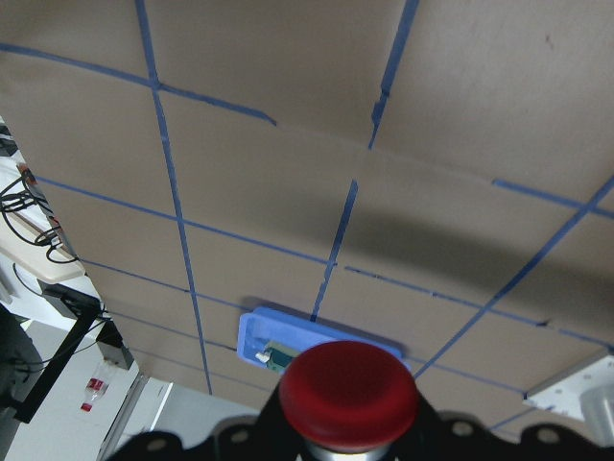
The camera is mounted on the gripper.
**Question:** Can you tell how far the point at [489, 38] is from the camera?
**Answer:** approximately 0.357 meters

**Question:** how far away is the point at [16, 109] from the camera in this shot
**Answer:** approximately 0.566 meters

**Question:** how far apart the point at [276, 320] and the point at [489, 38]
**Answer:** approximately 0.604 meters

